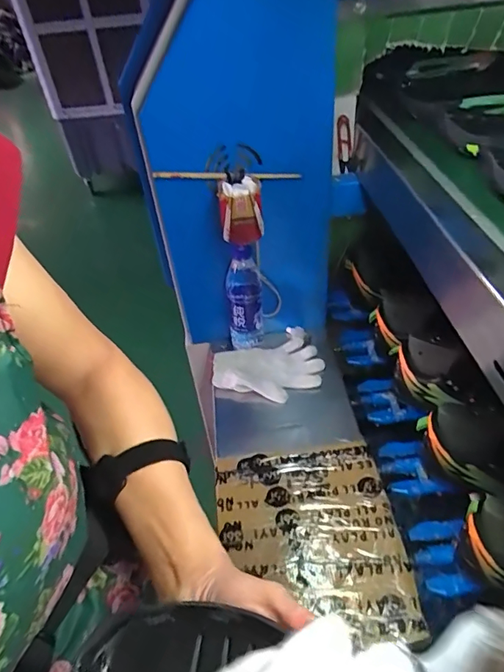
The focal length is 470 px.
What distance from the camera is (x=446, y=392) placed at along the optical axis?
0.742 m

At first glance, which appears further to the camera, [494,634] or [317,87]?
[317,87]

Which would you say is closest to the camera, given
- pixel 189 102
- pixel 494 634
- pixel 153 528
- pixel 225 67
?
pixel 494 634

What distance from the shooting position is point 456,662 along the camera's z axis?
182 millimetres

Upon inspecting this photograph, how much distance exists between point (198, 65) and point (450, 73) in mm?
463

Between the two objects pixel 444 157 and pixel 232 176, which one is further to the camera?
pixel 232 176

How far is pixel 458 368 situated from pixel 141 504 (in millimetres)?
549

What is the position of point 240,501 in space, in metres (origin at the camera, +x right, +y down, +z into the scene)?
(-0.017, 0.242, 0.682)

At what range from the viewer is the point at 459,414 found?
64.2 centimetres

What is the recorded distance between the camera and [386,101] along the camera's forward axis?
2.548 ft

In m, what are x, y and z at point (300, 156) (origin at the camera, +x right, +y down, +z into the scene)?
(0.082, -0.305, 0.794)

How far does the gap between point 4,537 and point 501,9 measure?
808 mm

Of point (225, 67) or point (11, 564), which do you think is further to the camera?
point (225, 67)

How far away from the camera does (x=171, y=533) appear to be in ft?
1.107

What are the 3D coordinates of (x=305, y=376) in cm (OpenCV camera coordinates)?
(9.5, 7.3, 83.3)

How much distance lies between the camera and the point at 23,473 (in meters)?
0.241

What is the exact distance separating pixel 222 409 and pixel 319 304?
0.290m

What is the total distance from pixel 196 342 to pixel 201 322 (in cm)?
5.3

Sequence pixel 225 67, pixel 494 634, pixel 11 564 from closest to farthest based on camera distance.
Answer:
1. pixel 494 634
2. pixel 11 564
3. pixel 225 67

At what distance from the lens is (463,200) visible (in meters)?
0.527

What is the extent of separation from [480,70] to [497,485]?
707mm

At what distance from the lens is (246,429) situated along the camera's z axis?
94.1 cm

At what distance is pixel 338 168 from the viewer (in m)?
0.768
